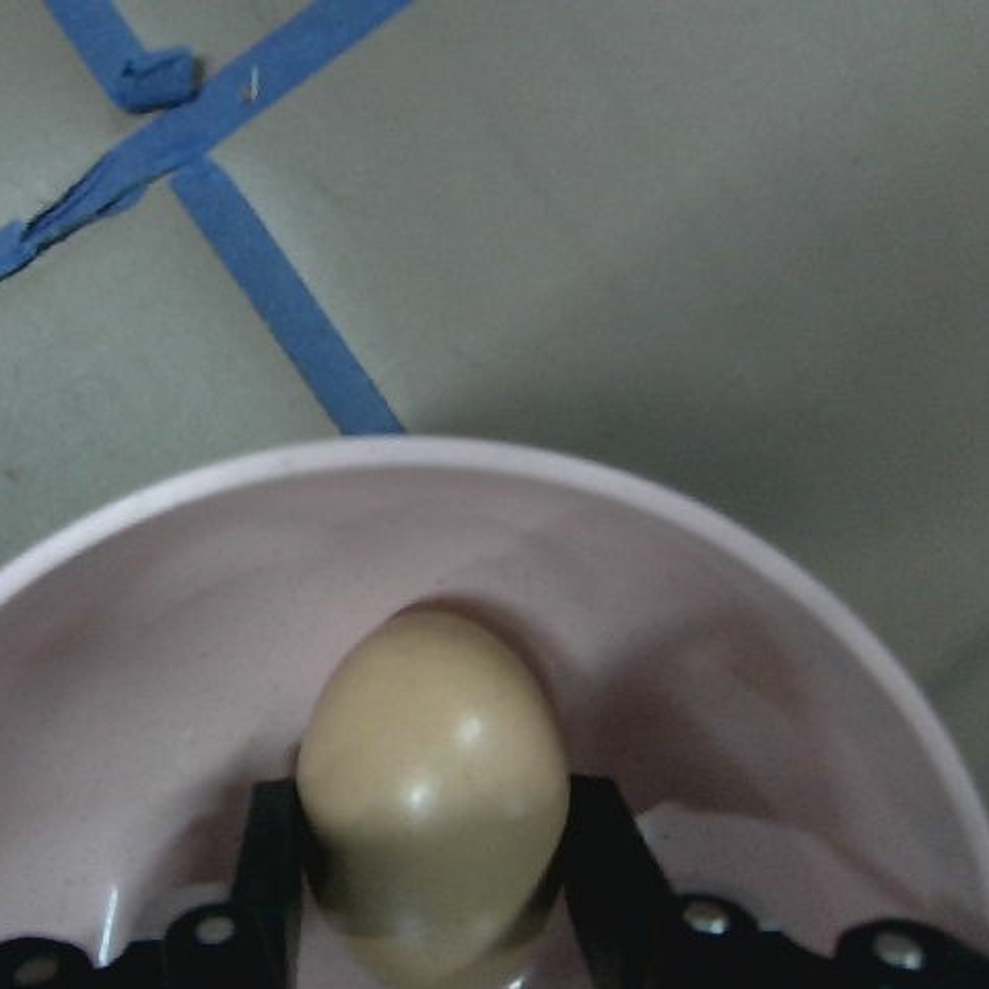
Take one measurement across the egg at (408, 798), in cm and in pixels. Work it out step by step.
Actual size ~ 4.1 cm
Endpoints: (301, 798), (567, 798)
Size in pixels = 567 - 301 = 266 px
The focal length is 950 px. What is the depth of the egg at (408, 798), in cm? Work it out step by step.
Depth = focal length * actual size / size in pixels = 950 * 4.1 / 266 = 14.6 cm
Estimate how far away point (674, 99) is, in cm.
17.0
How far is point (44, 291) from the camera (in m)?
0.167
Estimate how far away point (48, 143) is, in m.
0.165
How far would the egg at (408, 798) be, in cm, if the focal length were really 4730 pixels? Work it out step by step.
Depth = focal length * actual size / size in pixels = 4730 * 4.1 / 266 = 72.9 cm
